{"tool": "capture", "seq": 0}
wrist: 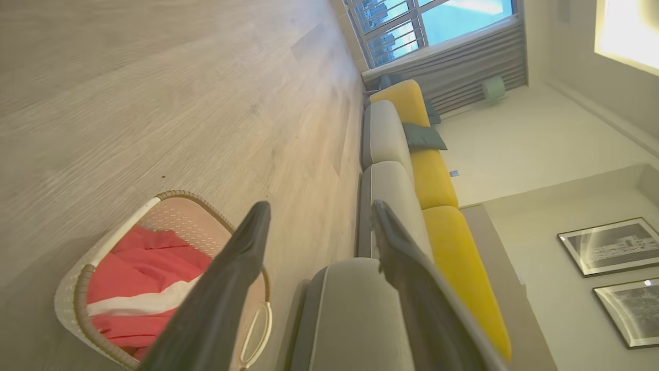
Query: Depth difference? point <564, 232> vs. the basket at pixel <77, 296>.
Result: 6.1 feet
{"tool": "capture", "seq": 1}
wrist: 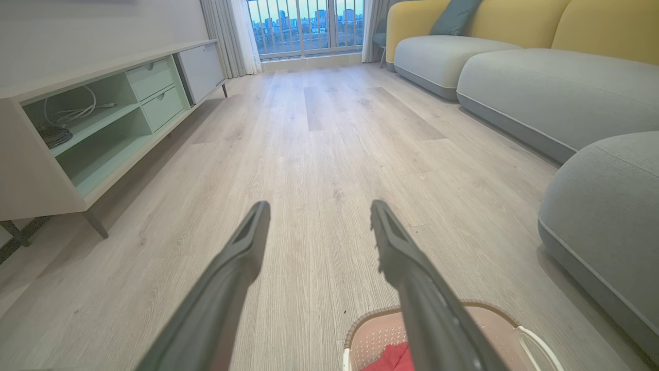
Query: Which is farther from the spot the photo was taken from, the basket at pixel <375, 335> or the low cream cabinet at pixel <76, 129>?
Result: The low cream cabinet
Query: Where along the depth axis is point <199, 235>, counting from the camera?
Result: 2.9 feet
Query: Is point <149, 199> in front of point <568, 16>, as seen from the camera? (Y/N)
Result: Y
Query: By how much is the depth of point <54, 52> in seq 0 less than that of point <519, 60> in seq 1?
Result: 2.7 feet
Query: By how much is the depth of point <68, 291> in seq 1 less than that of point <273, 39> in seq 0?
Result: 1.8 feet
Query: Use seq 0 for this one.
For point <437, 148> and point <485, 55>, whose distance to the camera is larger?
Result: Point <485, 55>
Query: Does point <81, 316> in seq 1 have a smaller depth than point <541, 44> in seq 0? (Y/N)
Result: Y
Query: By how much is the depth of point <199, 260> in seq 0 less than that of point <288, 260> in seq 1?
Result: 0.9 feet
